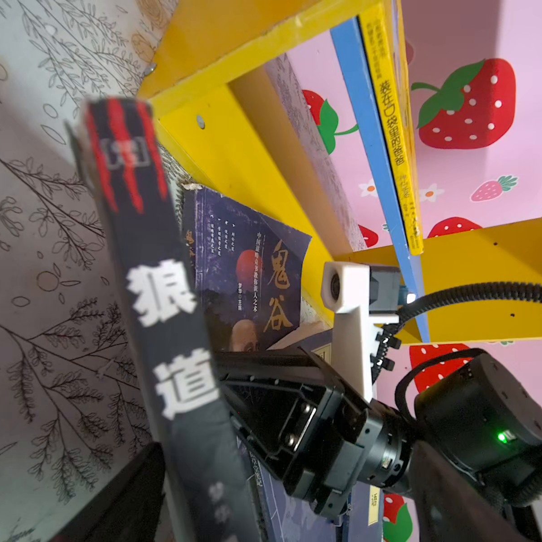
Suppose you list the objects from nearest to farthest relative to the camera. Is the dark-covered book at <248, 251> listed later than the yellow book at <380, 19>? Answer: Yes.
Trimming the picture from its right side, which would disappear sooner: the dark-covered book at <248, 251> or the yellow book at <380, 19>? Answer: The yellow book.
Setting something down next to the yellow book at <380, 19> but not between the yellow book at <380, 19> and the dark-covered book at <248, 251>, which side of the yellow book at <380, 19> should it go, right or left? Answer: Right.
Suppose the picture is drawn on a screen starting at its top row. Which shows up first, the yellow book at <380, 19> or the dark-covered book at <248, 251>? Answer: The yellow book.
